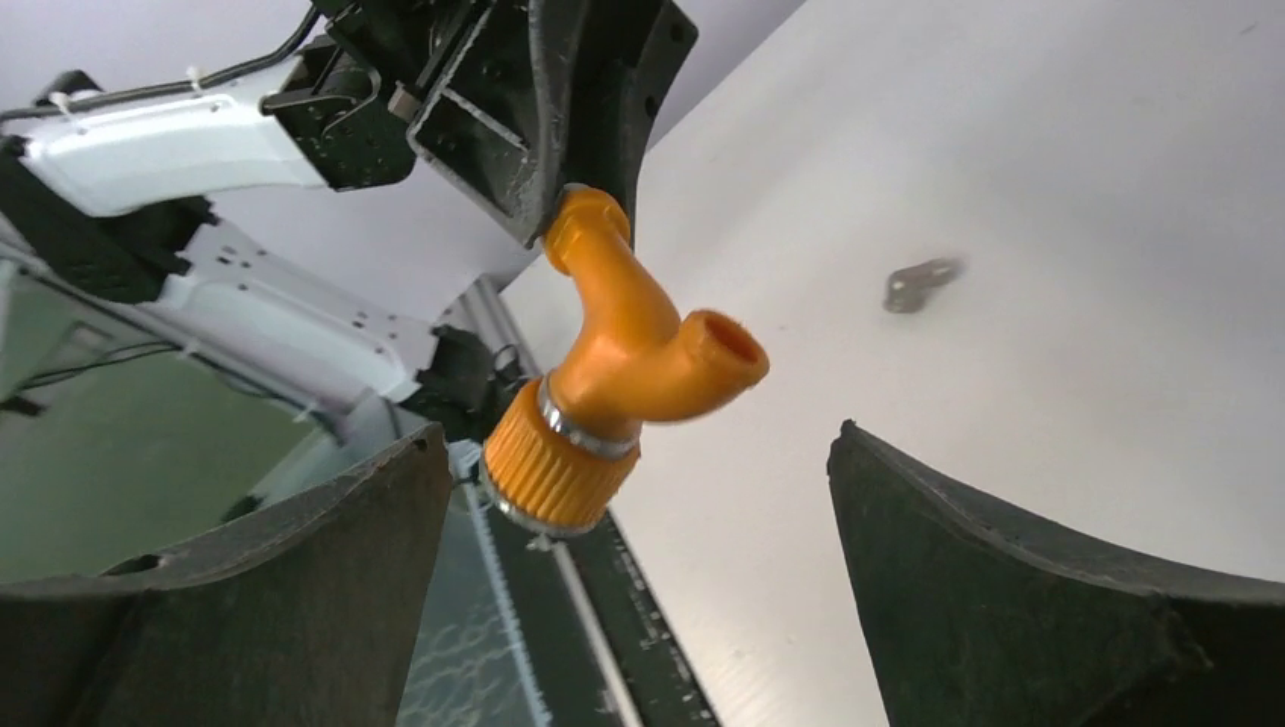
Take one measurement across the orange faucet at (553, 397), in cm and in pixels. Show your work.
Physical size ≈ 6.4 cm
Opposite edges: (484, 468), (661, 289)
Apparent size = √((661 - 484)² + (468 - 289)²) = 252 px
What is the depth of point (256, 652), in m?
0.074
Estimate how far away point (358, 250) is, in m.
0.826
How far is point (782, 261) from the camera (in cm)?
60.5
